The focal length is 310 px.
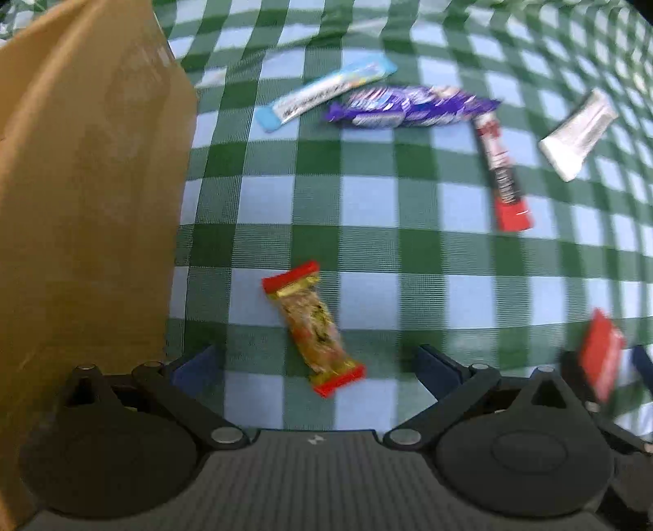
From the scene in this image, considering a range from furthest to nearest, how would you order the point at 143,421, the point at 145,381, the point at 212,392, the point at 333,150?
the point at 333,150, the point at 212,392, the point at 145,381, the point at 143,421

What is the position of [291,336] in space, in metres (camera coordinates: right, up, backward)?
(-0.013, -0.031, -0.145)

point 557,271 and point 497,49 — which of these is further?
point 497,49

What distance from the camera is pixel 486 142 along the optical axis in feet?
0.520

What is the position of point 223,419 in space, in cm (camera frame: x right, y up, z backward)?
(-2.3, -3.5, -6.4)

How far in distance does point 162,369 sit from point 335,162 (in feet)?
0.438

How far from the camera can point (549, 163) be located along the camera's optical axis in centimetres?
15.6

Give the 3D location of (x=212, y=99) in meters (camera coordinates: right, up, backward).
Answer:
(-0.072, 0.120, -0.175)

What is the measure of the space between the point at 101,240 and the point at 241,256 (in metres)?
0.073

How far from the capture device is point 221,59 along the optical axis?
0.180 m

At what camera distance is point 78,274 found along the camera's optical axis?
0.291 feet

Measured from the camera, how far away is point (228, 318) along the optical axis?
149 millimetres

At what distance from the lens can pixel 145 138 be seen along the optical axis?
0.125 metres

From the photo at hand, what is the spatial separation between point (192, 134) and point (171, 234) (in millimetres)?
70

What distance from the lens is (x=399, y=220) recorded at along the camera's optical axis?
15.4cm

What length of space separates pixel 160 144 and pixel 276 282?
99 millimetres

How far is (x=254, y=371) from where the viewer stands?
0.143 m

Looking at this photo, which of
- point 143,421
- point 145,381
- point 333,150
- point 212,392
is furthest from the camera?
point 333,150

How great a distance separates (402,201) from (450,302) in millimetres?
59

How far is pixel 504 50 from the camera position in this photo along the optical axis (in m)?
0.173

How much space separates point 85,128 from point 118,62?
3.9 cm

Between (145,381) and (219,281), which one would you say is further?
(219,281)
